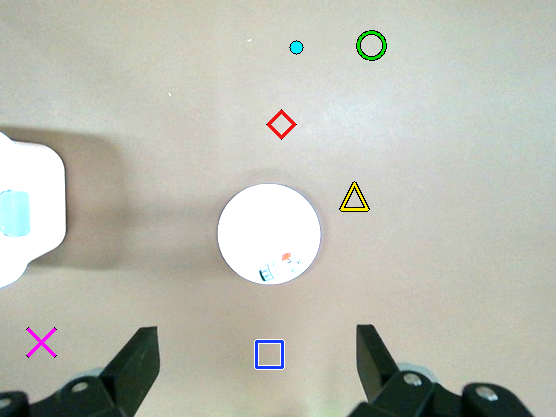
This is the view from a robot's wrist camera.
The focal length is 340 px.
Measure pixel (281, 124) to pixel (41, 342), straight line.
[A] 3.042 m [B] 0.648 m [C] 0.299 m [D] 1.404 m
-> B
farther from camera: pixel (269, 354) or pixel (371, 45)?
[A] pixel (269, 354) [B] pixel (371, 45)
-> A
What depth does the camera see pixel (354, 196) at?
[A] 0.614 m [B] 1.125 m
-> A
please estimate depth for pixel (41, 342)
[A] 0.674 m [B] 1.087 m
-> A
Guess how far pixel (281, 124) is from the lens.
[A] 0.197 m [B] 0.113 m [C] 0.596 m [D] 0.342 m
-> C
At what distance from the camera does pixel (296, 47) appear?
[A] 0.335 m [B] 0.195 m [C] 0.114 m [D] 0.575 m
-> D
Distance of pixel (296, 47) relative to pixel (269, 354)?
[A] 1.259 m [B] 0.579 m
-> B
